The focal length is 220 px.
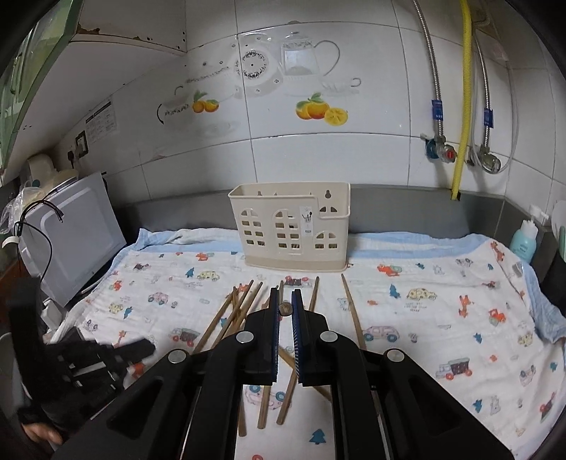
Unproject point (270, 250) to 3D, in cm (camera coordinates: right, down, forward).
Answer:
(-2.0, 1.7, 38.3)

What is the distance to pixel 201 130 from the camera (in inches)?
16.54

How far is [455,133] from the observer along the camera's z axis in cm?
31.4

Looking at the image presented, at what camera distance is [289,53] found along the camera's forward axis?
30.7 centimetres

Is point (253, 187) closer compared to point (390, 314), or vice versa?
point (390, 314)

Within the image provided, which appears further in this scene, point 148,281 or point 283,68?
point 148,281

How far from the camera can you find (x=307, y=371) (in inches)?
2.65

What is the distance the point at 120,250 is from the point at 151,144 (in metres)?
0.323

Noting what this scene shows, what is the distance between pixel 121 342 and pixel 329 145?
1.743 ft

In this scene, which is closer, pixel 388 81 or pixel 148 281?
pixel 388 81

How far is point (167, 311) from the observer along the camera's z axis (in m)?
0.327

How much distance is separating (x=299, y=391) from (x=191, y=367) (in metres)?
0.194

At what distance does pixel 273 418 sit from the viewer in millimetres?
177

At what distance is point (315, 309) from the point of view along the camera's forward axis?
12.06 inches

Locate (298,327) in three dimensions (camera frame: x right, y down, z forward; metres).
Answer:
(0.007, 0.039, 0.091)

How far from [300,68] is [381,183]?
28.9 cm

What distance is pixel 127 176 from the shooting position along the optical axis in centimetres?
51.0

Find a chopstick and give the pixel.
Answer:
[285,309]
